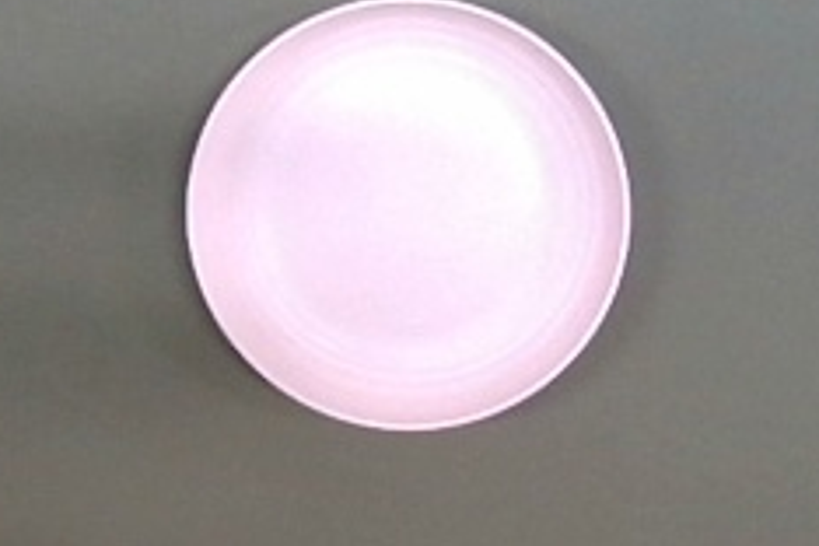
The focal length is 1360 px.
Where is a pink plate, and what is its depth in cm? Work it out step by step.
Position in the image: (407, 201)
Edges: (187, 213), (628, 213)
Span in the image = 628 - 187 = 441 px
Real span ≈ 19.7 cm
Distance = focal length × real span / span in the image = 1360 × 19.7 / 441 = 60.8 cm
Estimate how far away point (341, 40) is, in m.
0.601
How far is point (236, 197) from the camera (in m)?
0.614
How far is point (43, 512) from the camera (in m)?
0.659
